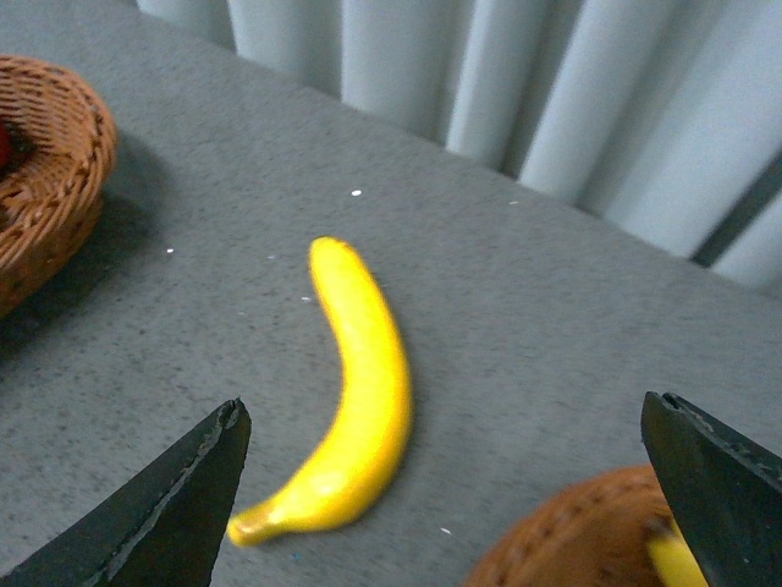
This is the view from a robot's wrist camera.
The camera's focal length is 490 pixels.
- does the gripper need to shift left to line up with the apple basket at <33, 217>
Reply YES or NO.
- YES.
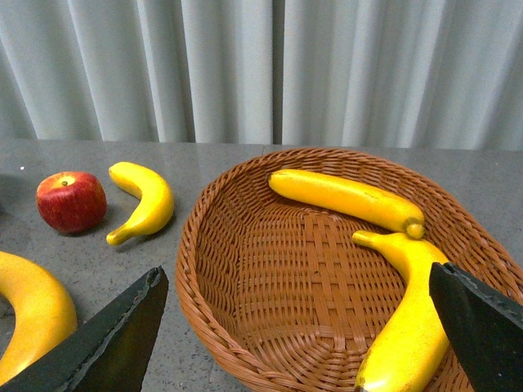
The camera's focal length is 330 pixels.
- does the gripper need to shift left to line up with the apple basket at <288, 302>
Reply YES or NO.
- NO.
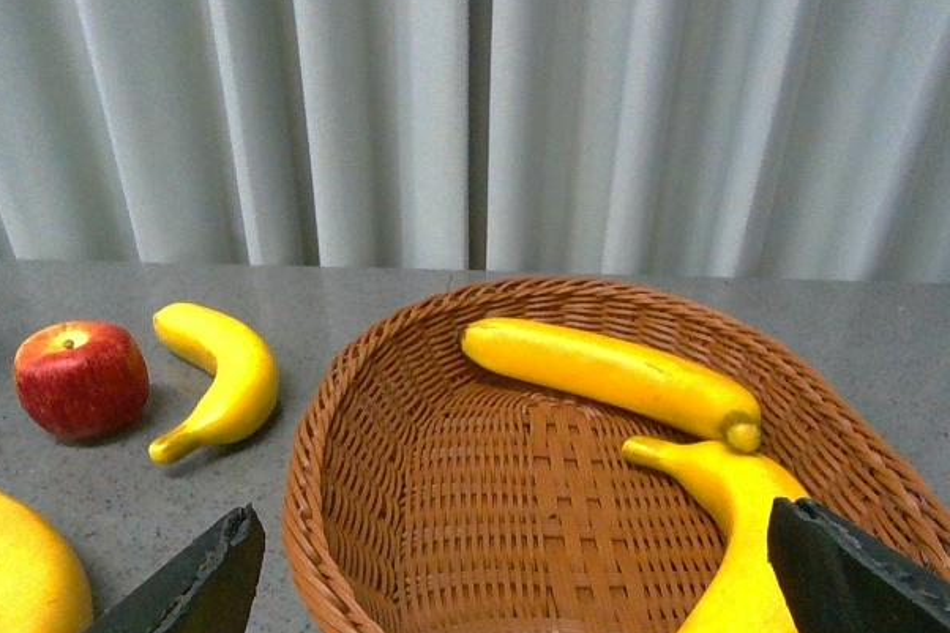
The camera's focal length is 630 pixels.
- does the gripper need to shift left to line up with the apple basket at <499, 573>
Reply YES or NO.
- NO.
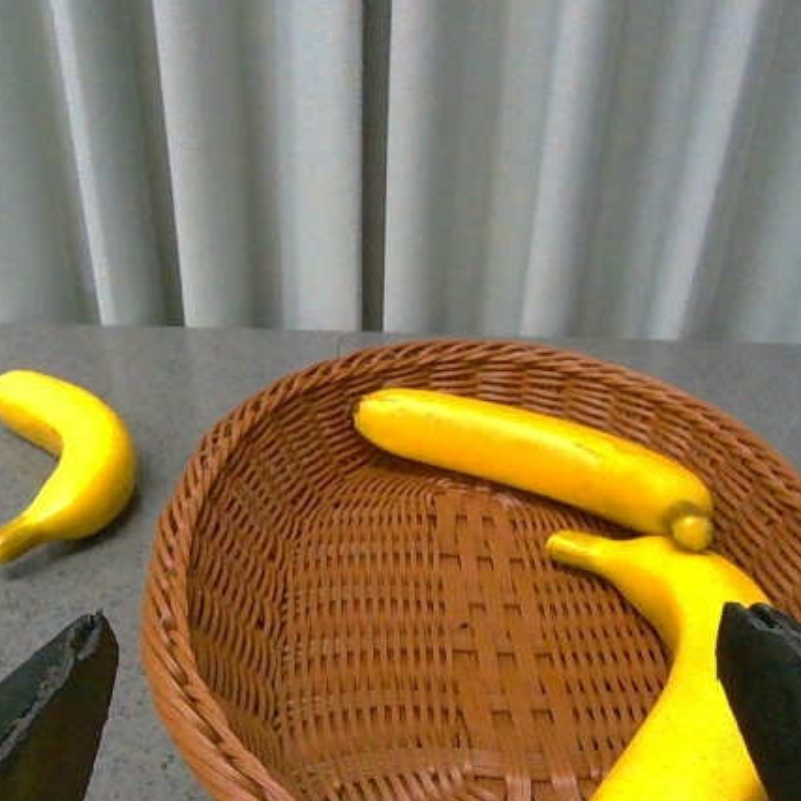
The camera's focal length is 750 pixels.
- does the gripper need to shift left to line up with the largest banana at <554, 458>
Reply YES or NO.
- NO.
